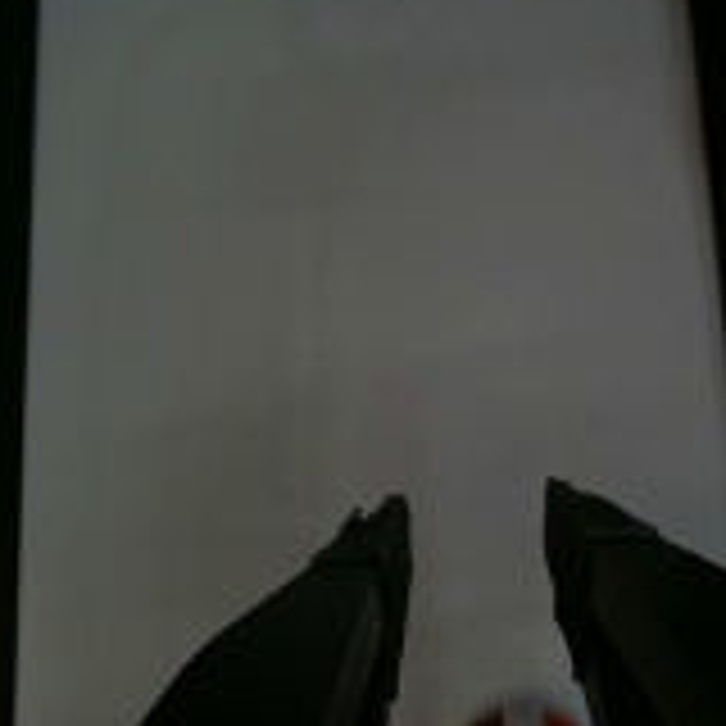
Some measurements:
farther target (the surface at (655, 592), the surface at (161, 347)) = the surface at (161, 347)
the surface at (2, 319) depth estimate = 29.8 centimeters
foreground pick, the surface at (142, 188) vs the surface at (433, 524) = the surface at (433, 524)
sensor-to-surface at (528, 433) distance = 24.4 centimeters
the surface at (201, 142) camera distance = 29.7 centimeters
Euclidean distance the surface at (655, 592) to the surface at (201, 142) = 24.7 centimeters
